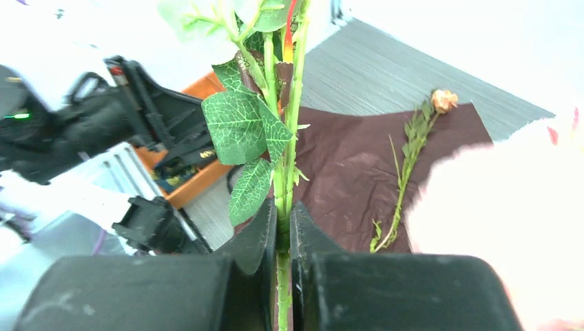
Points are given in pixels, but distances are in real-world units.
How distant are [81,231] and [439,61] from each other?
0.928 metres

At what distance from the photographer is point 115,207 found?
47.4cm

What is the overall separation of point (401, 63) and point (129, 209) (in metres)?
0.695

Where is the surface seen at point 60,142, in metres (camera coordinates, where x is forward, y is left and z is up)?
(0.280, 0.216, 0.026)

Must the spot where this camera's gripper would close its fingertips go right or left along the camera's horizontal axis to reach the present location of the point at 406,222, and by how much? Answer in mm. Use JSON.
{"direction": "right", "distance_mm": 218}

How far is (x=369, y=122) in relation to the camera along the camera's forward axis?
672mm

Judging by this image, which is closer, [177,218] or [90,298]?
[90,298]

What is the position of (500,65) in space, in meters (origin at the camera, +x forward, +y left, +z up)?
(0.659, -0.473, 0.233)

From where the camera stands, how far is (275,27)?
10.4 cm

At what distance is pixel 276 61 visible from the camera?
0.374ft

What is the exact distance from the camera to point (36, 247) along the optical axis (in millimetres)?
646

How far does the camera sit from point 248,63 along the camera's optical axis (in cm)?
11.4

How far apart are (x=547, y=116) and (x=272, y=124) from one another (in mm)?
740

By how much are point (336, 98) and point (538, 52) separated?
0.411 m

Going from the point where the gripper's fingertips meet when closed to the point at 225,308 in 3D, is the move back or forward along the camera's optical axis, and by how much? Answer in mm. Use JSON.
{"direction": "back", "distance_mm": 115}

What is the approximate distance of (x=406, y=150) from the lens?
611 mm

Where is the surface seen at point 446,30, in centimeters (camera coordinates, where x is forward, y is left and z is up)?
(70.6, -37.8, 33.2)

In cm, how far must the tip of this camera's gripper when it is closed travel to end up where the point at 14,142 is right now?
24.2

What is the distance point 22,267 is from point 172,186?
0.371m

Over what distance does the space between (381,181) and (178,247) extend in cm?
41.8

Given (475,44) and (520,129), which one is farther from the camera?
(475,44)

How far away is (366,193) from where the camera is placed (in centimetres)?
58.4

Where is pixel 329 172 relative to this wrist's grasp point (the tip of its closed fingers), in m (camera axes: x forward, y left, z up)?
(0.469, -0.087, 0.013)

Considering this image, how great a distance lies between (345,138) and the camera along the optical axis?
25.75 inches

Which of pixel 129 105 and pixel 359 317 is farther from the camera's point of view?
pixel 129 105

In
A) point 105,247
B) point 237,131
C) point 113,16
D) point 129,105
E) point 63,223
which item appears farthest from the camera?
point 63,223

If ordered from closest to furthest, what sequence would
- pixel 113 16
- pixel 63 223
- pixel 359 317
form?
1. pixel 359 317
2. pixel 113 16
3. pixel 63 223
